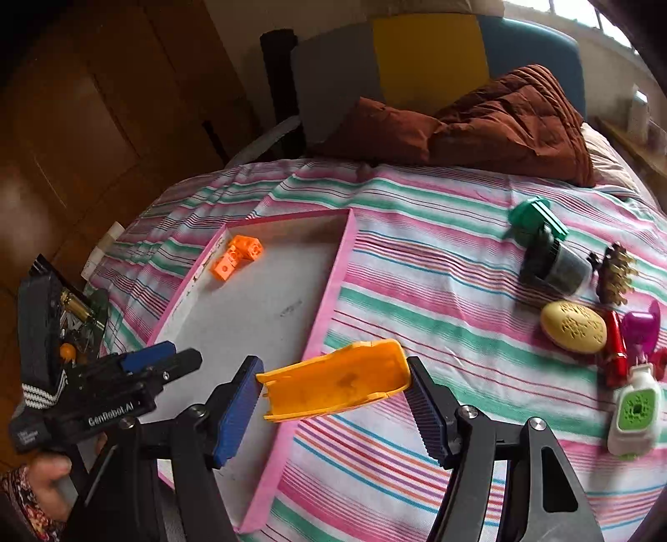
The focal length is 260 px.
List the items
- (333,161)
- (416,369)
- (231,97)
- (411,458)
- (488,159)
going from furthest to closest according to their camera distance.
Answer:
(231,97) → (333,161) → (488,159) → (411,458) → (416,369)

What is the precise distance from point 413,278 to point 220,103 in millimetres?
1435

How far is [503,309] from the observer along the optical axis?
0.180 metres

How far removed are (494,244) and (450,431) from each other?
0.749 feet

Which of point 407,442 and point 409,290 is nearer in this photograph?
point 407,442

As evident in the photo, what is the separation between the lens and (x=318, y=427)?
16.3 centimetres

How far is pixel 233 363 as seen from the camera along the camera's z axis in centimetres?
21.5

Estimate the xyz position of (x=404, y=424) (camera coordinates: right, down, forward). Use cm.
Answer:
(4.9, 9.0, 15.2)

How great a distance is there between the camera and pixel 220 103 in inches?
39.67

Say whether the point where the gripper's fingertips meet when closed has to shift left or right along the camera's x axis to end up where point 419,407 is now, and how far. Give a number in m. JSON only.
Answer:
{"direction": "right", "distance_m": 0.033}

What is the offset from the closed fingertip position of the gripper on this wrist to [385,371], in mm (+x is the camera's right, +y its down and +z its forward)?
(22, -2, -24)

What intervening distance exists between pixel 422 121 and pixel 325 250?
0.270m

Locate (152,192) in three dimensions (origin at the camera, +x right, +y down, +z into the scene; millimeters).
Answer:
(-778, -430, 854)

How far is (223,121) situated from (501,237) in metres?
1.428

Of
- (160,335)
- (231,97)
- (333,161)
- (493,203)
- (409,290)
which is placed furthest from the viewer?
(231,97)

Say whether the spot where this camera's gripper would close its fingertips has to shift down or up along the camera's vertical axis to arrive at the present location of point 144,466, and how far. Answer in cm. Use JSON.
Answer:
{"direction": "down", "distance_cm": 1.9}

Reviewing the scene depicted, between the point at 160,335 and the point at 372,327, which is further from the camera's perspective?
the point at 160,335

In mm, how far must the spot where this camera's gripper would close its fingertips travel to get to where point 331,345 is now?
75

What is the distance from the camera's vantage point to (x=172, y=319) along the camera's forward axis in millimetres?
256

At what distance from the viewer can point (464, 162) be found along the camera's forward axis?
0.304 meters

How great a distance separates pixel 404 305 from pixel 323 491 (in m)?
0.159

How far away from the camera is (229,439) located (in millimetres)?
68

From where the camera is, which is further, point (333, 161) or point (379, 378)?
point (333, 161)

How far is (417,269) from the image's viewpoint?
23.0 cm

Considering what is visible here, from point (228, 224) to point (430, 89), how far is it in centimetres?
79.3

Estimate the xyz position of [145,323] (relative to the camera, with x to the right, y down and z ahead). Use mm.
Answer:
(-276, 47, 304)

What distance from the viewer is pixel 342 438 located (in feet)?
0.507
